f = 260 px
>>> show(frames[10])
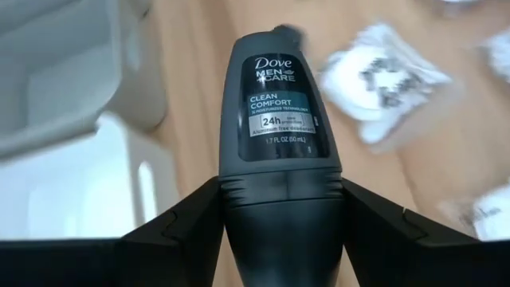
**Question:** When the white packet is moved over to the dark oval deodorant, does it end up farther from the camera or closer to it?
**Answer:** closer

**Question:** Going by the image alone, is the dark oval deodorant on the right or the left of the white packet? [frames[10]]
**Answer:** left

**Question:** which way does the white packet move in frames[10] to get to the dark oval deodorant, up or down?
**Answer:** down

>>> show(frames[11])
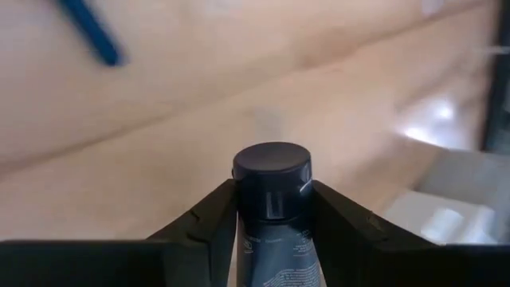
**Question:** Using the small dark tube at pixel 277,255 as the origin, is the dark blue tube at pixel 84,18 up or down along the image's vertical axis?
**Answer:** up

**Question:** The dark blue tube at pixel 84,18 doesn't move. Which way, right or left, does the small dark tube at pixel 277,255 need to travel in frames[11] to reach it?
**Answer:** left

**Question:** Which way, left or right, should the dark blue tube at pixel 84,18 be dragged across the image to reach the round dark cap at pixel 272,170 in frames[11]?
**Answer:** right

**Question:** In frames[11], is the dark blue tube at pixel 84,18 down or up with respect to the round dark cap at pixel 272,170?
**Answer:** up

